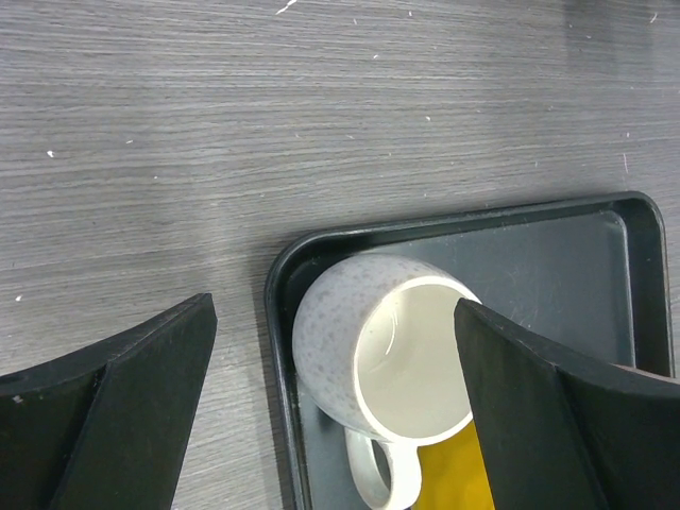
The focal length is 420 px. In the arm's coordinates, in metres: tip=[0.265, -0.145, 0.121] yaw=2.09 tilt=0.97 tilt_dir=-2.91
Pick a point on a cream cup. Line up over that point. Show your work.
Cream cup: at (351, 352)
Where the gripper would land: (276, 291)
Gap right in the image ≈ 0.017 m
Gap up in the image ≈ -0.022 m
Image right, in the arm's axes = (cos(yaw), sin(yaw)) = (cos(2.09), sin(2.09)) = (-0.496, 0.868)
Image up, in the arm's axes = (-sin(yaw), cos(yaw)) = (-0.868, -0.496)
Move = gap right × image right + gap up × image up = 0.017 × (-0.496, 0.868) + (-0.022) × (-0.868, -0.496) = (0.011, 0.026) m
New position = tip + move = (0.265, -0.145) + (0.011, 0.026) = (0.276, -0.119) m
Length of the move = √(0.011² + 0.026²) = 0.028 m
Already lined up (within 0.02 m)? 0.028 ≥ 0.02, so no
